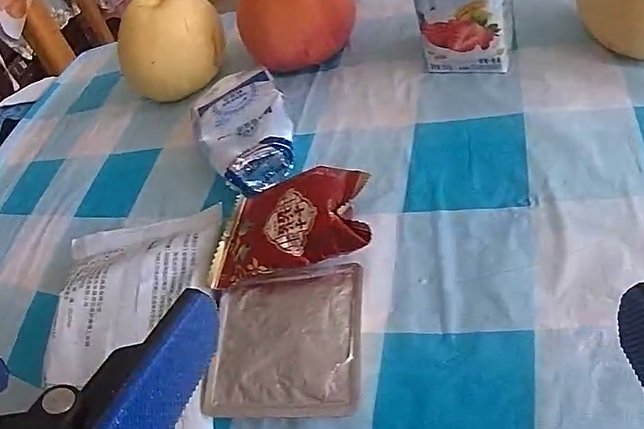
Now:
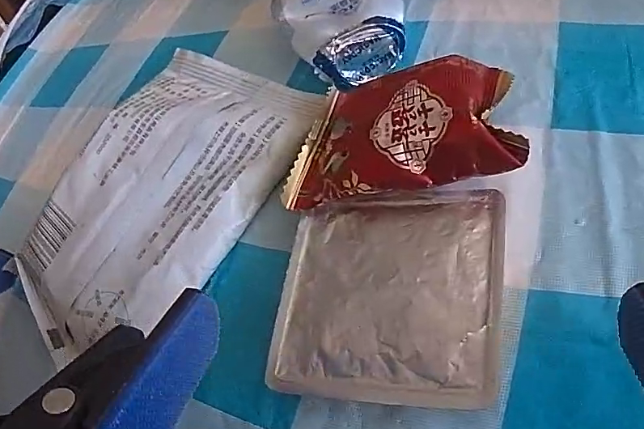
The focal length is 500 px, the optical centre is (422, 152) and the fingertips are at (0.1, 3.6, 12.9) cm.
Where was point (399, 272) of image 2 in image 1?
[291, 326]
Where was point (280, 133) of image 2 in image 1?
[204, 234]
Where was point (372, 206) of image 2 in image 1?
[270, 282]
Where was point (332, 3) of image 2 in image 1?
[238, 126]
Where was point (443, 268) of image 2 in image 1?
[320, 321]
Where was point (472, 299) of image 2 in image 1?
[340, 341]
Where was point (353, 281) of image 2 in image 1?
[259, 335]
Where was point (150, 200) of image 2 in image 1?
[112, 296]
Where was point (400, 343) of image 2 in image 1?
[293, 375]
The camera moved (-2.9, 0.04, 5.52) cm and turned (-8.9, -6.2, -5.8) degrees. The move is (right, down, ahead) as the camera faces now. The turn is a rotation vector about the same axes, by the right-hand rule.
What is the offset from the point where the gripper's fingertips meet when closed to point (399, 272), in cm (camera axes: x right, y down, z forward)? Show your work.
In image 1: (291, 326)
Lens distortion: too large to triangulate
Estimated depth ≈ 13.3 cm
Right of the camera = (x - centre x) · depth / focal length = (399 - 422) · 13.3 / 500 = -0.6 cm
Down from the camera = (y - centre y) · depth / focal length = (272 - 152) · 13.3 / 500 = 3.2 cm
Offset = (right, down, depth) - fingertips = (-0.6, 3.2, 13.3) - (0.1, 3.6, 12.9) = (-0.7, -0.4, 0.4) cm
Between the fingers? yes
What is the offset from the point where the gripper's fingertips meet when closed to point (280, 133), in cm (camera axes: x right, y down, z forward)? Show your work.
In image 1: (204, 234)
Lens distortion: too large to triangulate
Estimated depth ≈ 17.5 cm
Right of the camera = (x - centre x) · depth / focal length = (280 - 422) · 17.5 / 500 = -5.0 cm
Down from the camera = (y - centre y) · depth / focal length = (133 - 152) · 17.5 / 500 = -0.7 cm
Offset = (right, down, depth) - fingertips = (-5.0, -0.7, 17.5) - (0.1, 3.6, 12.9) = (-5.1, -4.3, 4.6) cm
Between the fingers? no
